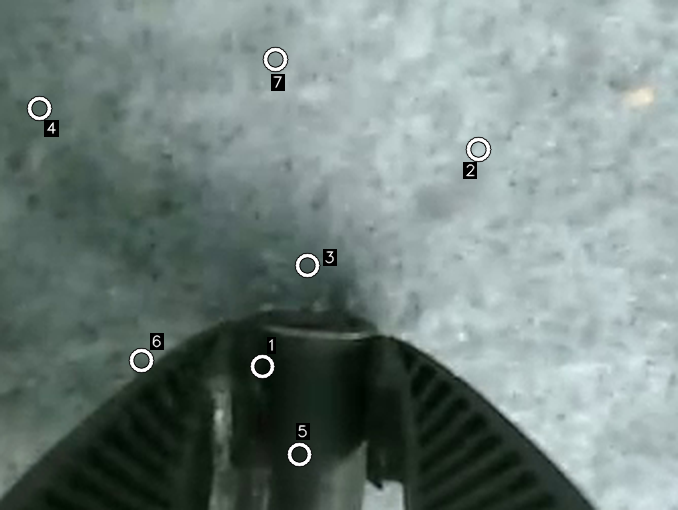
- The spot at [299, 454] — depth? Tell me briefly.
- About 11.1 centimetres from the camera.
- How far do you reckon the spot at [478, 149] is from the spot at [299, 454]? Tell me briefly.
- They're about 4.6 centimetres apart.
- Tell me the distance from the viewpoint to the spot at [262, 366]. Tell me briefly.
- I'd estimate 11.3 centimetres.
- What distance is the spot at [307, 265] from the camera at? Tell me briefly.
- Somewhere near 12.5 centimetres.
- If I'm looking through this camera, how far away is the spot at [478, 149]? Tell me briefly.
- I'd estimate 12.3 centimetres.
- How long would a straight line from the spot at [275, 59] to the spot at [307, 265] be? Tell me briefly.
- About 2.8 centimetres apart.
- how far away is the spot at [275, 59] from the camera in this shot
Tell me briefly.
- Looks like 12.1 centimetres.
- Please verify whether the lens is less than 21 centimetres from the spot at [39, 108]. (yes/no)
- yes
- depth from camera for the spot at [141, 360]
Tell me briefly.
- It's about 12.7 centimetres away.
